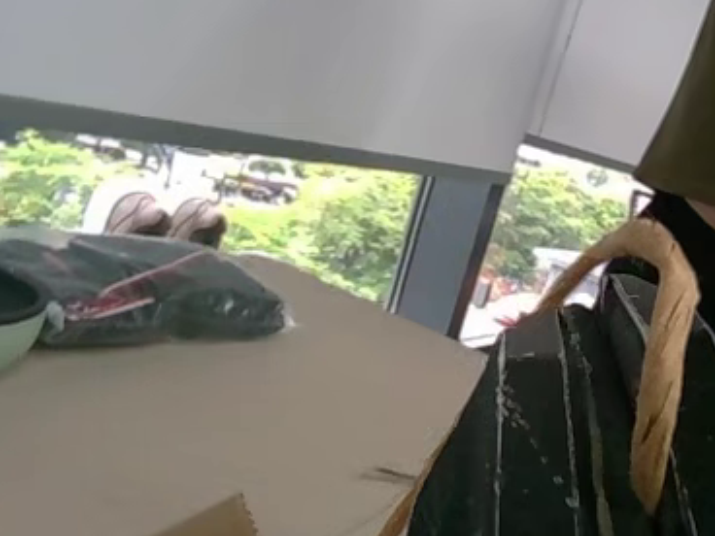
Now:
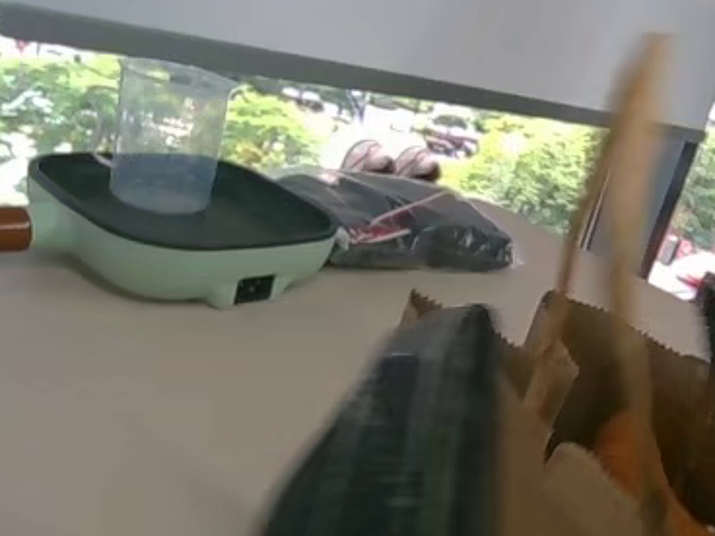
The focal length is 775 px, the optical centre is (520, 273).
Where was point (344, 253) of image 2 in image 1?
[60, 332]
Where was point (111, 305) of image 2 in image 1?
out of view
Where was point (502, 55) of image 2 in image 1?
[285, 100]
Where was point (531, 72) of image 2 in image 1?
[320, 118]
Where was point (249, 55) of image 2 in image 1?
out of view
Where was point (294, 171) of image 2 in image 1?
[9, 236]
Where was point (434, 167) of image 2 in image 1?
[218, 221]
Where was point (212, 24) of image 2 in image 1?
out of view
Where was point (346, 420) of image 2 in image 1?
on the gripper
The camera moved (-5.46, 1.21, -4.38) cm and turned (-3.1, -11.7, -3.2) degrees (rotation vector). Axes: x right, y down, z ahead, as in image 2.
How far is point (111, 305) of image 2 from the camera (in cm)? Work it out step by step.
Match in image 1: out of view, so can't triangulate
Depth by eye ≈ 43.9 cm
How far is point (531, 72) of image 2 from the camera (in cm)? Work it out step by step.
Match in image 1: (320, 118)
Lens distortion: small
With the camera's turn undone = (320, 118) rotated by (3.1, 11.7, 3.2) degrees = (491, 73)
Parallax in x = 491 − 531 = -40 px
Pixels from centre = 491 − 520 = -29 px
Depth = (focal length × move right − pixels from centre × move ahead) / parallax = (775 × (-5.46) − (-29) × (-4.38)) / (-40) = (-4231.5 − 127.02) / (-40) = -4358.52 / (-40) = 109.0 cm
